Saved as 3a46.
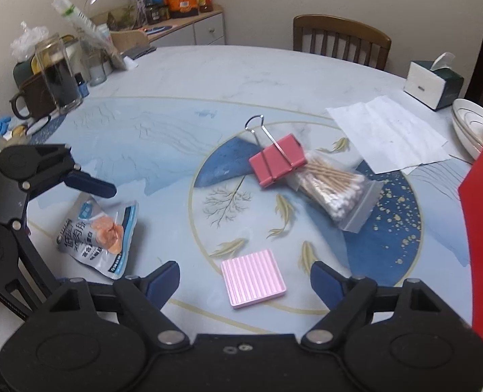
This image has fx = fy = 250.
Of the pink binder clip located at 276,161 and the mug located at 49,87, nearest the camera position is the pink binder clip.
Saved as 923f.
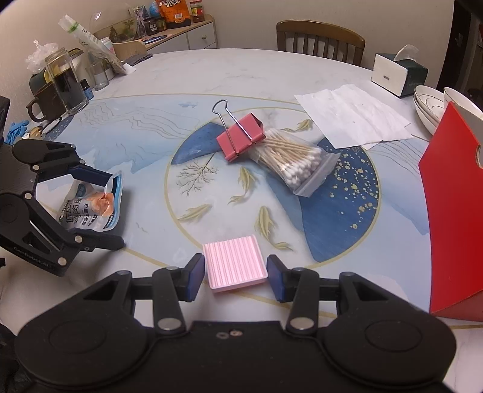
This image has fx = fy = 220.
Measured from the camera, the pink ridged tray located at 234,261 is 15.6 cm away.
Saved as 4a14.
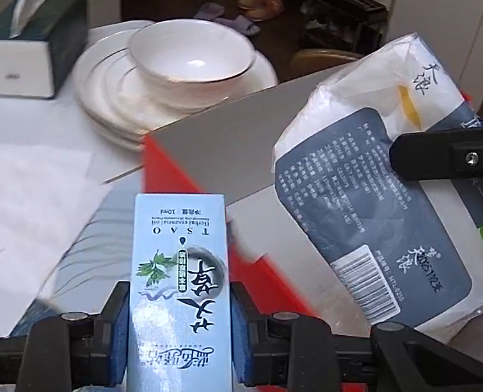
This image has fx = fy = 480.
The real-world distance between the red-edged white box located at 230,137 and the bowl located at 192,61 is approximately 13.8 cm.
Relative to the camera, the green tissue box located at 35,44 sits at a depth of 44.0 cm.
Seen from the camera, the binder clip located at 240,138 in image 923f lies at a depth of 23.7 cm.
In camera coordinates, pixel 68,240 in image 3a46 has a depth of 20.9 cm.
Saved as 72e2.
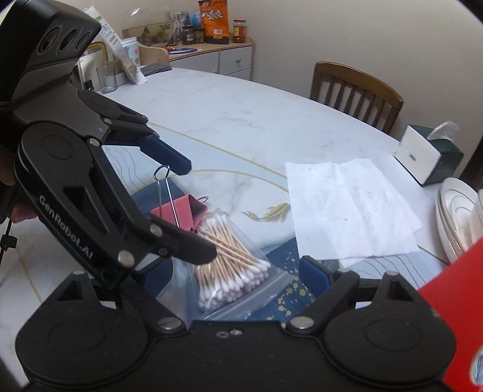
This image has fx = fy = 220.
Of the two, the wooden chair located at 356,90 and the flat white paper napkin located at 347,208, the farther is the wooden chair.
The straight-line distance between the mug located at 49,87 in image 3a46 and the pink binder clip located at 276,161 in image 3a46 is 50.0 cm.
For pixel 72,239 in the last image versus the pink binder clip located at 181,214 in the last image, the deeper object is the pink binder clip located at 181,214 in the last image.
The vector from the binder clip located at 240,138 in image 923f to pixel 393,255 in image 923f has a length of 19.9 cm.
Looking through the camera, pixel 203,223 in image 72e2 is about 19.2 cm away.
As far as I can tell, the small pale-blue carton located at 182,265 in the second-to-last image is 14.0 cm from the camera.
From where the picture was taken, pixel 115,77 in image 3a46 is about 52.1 cm away.
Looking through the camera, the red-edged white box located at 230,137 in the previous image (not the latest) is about 35.6 cm away.
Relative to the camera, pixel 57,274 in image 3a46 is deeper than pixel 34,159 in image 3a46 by 2.9 cm.
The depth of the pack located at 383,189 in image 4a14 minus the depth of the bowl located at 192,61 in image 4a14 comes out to -27.6 cm.
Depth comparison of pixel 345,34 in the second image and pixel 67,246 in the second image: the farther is pixel 345,34 in the second image.
